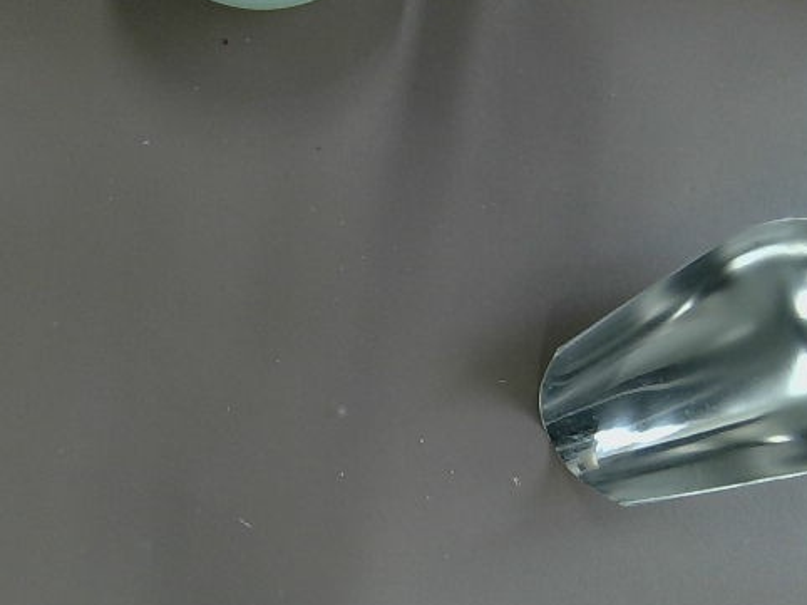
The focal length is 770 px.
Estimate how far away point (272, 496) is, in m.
0.338
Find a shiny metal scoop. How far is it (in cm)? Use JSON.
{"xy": [725, 364], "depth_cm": 31.3}
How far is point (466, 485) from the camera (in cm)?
33.7
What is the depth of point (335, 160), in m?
0.347
